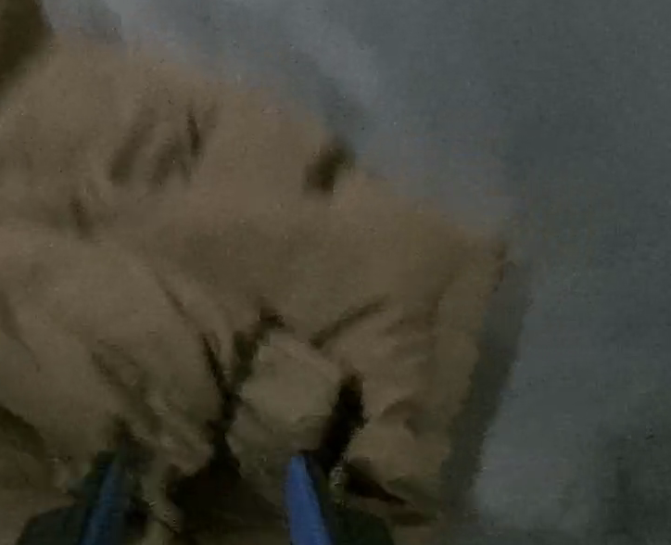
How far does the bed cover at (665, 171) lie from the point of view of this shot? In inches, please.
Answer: The range from the camera to the bed cover at (665, 171) is 9.2in.
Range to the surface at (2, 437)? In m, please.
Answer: The surface at (2, 437) sits 0.111m from the camera.
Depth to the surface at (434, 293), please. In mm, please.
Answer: The camera sees the surface at (434, 293) at a depth of 127mm.
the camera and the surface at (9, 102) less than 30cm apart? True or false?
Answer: true
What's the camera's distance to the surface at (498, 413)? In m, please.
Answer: The camera sees the surface at (498, 413) at a depth of 0.172m.
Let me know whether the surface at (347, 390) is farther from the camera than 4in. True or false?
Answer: true
